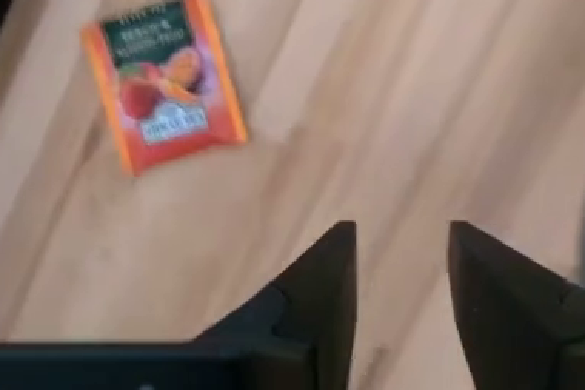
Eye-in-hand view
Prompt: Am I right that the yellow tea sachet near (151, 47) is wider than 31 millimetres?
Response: Yes

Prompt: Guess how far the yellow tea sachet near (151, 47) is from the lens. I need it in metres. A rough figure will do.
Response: It's 0.24 metres away.

